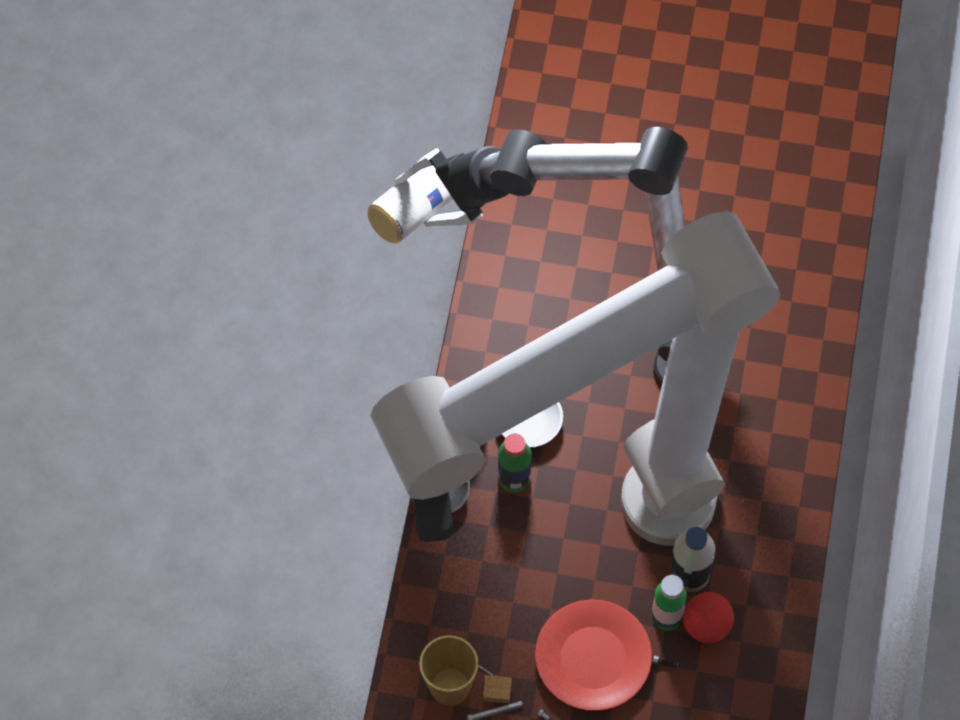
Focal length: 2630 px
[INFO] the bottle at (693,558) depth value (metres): 3.6
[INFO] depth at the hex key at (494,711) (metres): 3.7
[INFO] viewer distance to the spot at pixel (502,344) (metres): 3.9
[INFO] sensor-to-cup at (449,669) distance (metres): 3.7
